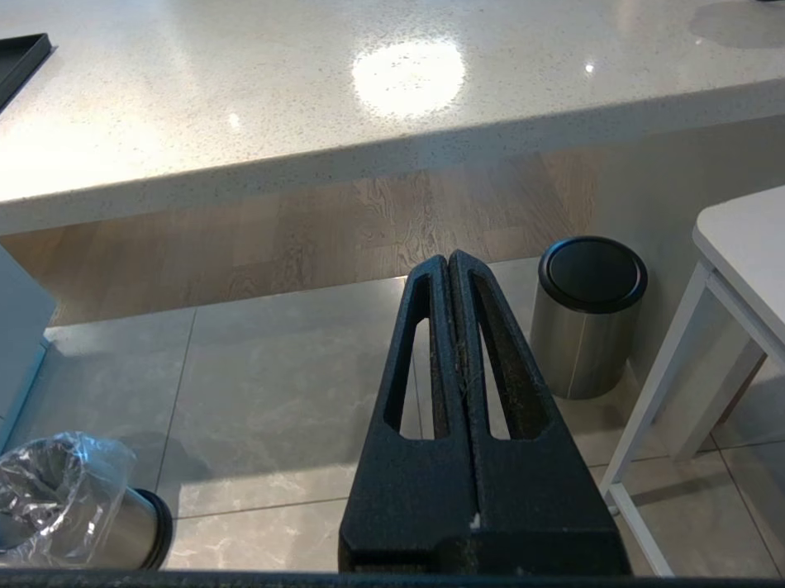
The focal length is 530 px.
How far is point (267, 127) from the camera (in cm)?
50.9
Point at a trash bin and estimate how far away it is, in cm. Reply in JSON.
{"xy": [592, 271], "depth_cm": 104.2}
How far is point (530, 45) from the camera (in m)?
0.550
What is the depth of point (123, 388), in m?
1.349
